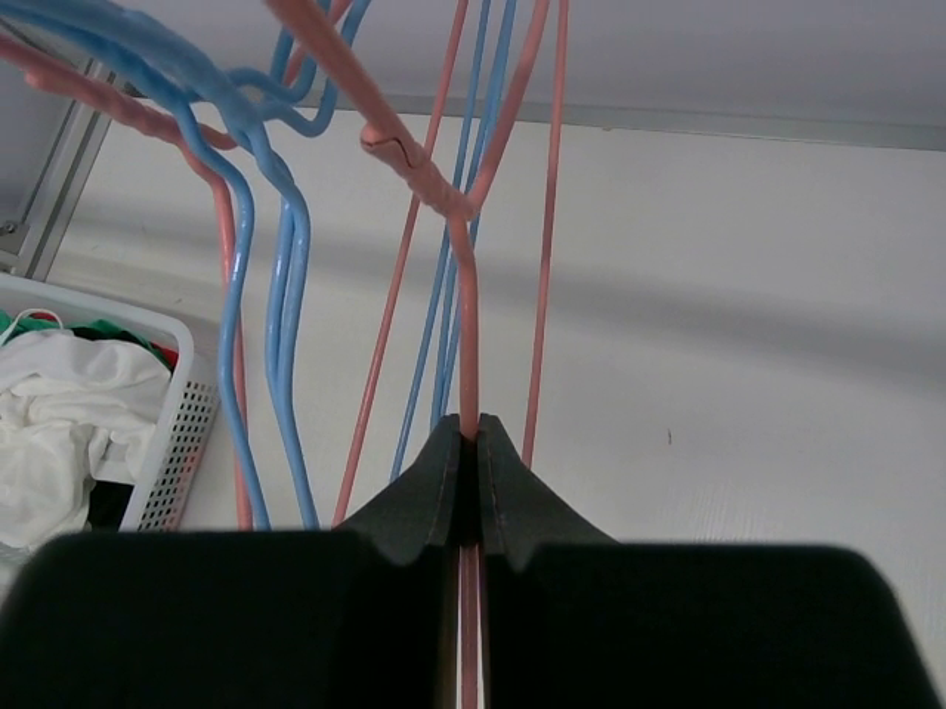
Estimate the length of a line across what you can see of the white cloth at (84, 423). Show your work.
True size ≈ 15.9 cm
Edge pixels: (84, 340), (84, 520)
Size in the image = 520 - 340 = 180 px
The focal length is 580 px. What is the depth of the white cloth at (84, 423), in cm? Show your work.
Distance = focal length * true size / size in the image = 580 * 15.9 / 180 = 51.2 cm
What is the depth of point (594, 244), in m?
0.547
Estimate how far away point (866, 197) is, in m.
0.495
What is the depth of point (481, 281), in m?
0.569
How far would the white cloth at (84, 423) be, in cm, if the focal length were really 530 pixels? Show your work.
Distance = focal length * true size / size in the image = 530 * 15.9 / 180 = 46.8 cm
